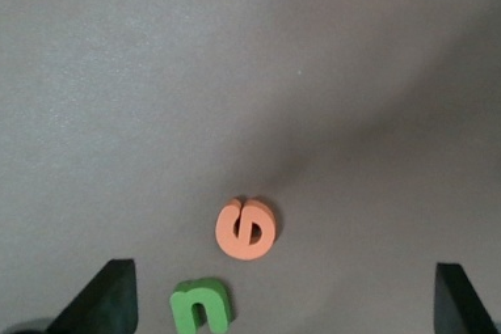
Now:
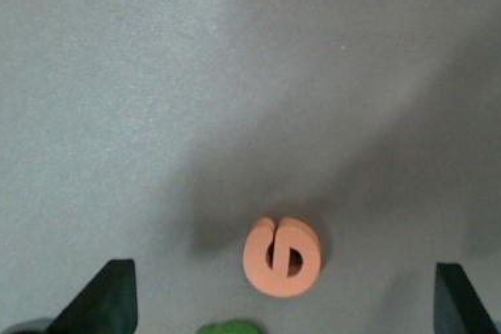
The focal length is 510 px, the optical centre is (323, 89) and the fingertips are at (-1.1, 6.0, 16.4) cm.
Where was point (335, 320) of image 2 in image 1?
[284, 279]
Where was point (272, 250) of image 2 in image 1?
[238, 223]
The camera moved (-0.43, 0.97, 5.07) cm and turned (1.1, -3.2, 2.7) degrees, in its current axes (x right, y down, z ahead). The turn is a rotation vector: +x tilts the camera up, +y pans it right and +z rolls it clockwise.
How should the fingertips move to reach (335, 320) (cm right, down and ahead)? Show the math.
Match in image 1: (284, 279)
Lens distortion: small
Corrected for the turn = (284, 279) rotated by (-1.1, 3.2, -2.7) degrees = (322, 291)
Shift in y = 291 − 320 = -29 px
Pixels from centre = 291 − 89 = 202 px
Depth = (focal length × move down − pixels from centre × move ahead) ÷ shift = (510 × 0.97 − 202 × 5.07) ÷ (-29) = (494.7 − 1024.14) ÷ (-29) = -529.44 ÷ (-29) = 18.3 cm
Right of the camera = (x − centre x) × depth ÷ focal length = (335 − 323) × 18.3 ÷ 510 = 0.4 cm
Down from the camera = (y − centre y) × depth ÷ focal length = (320 − 89) × 18.3 ÷ 510 = 8.3 cm
From the fingertips = (right, down, depth) − fingertips = (0.4, 8.3, 18.3) − (-1.1, 6.0, 16.4) = (1.5, 2.3, 1.9) cm
Would closing now pinch that exact spot? no
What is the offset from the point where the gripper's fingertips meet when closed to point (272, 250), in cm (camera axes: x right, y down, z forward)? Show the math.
Match in image 1: (238, 223)
Lens distortion: small, but the parallax is too slight for a reliable depth
Depth by eye ≈ 17.5 cm
Right of the camera = (x − centre x) × depth ÷ focal length = (272 − 323) × 17.5 ÷ 510 = -1.8 cm
Down from the camera = (y − centre y) × depth ÷ focal length = (250 − 89) × 17.5 ÷ 510 = 5.5 cm
From the fingertips = (right, down, depth) − fingertips = (-1.8, 5.5, 17.5) − (-1.1, 6.0, 16.4) = (-0.7, -0.5, 1.1) cm
Would closing now pinch that exact spot? maybe
